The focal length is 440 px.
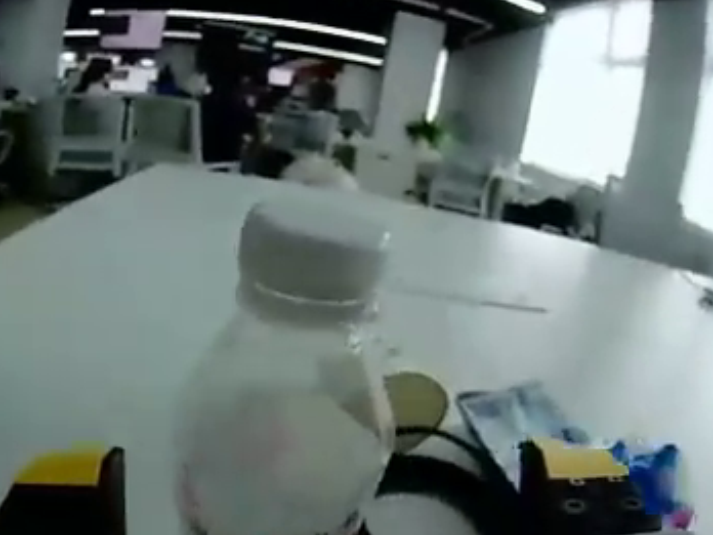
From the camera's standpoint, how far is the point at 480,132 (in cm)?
530.8

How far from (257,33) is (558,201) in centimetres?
252.4

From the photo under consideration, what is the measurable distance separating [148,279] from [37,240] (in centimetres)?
18.4

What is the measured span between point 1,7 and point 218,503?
20.610ft

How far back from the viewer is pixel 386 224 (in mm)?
846

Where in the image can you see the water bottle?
(283,458)

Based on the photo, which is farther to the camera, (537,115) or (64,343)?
(537,115)

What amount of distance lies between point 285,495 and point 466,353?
357 mm

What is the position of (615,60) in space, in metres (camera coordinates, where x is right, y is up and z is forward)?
(2.254, 1.723, 2.924)

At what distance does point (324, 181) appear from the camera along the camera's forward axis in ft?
8.08

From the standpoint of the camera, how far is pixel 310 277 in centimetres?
8.4

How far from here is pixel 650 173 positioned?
2.56 m

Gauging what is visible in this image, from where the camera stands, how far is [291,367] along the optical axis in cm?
9.1

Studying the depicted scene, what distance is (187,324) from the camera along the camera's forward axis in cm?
36.0

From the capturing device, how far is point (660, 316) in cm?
69.0

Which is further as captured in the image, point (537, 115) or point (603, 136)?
point (537, 115)

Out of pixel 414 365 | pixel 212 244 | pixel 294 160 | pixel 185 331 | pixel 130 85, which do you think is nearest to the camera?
pixel 185 331

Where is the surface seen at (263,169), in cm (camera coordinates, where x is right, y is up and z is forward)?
(-56.5, 60.5, 258.4)
